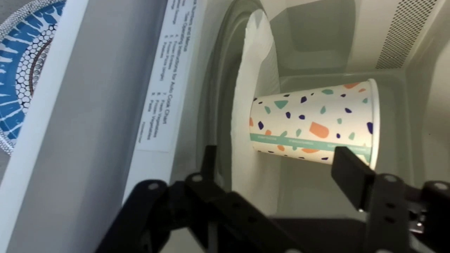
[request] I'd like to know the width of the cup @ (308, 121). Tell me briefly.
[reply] Approximately 0.069 m.
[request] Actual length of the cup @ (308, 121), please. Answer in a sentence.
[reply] It's about 0.111 m long.
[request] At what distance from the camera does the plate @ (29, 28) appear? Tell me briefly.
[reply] 0.541 m, roughly.
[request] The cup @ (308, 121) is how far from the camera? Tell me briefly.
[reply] 0.233 m or so.
